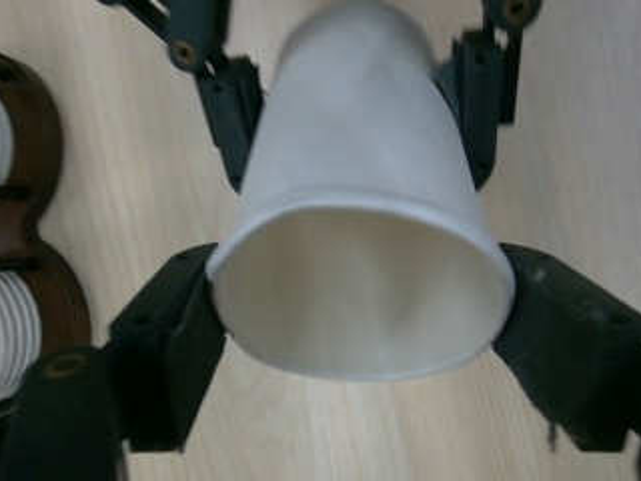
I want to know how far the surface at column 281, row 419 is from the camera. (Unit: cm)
Close to 20.5 centimetres.

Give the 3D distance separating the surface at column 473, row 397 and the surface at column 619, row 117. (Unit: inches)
5.0 inches

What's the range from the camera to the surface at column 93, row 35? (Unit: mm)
Around 228 millimetres.

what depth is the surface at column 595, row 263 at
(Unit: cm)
I'd estimate 17.0 centimetres.

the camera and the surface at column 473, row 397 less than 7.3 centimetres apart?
nope

